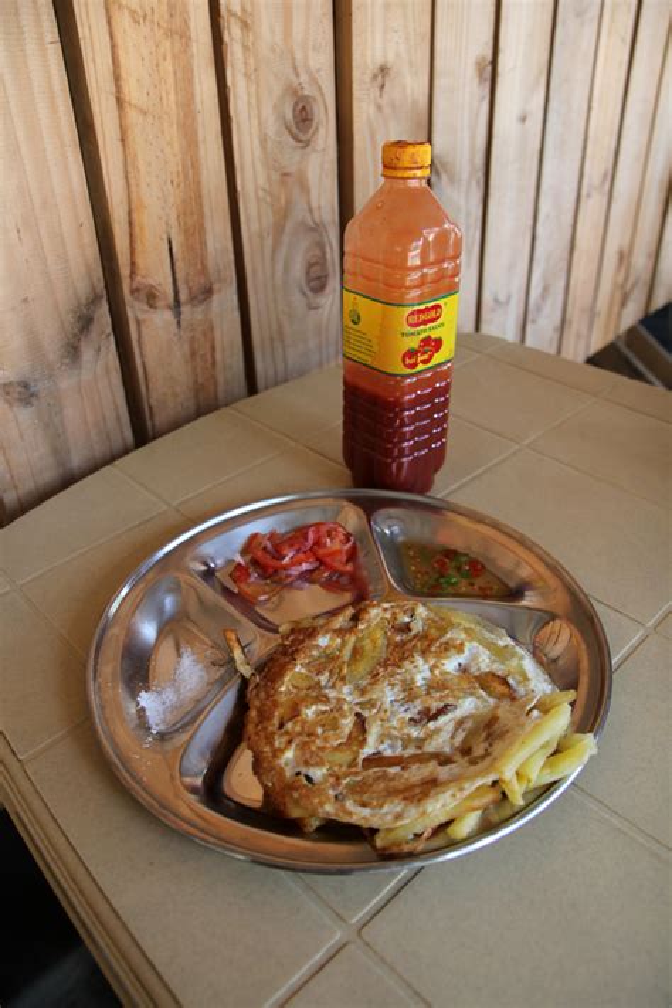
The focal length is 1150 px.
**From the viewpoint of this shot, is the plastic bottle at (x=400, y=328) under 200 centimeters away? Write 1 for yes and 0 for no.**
1

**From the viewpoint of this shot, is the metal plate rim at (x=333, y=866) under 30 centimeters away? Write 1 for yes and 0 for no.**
0

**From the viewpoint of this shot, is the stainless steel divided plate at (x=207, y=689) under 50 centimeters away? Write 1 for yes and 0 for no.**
0

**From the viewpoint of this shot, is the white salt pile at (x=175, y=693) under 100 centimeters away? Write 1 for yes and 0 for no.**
1

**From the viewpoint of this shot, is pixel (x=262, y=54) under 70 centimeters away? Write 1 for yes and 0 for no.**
0

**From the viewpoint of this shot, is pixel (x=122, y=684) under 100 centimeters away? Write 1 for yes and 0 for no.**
1

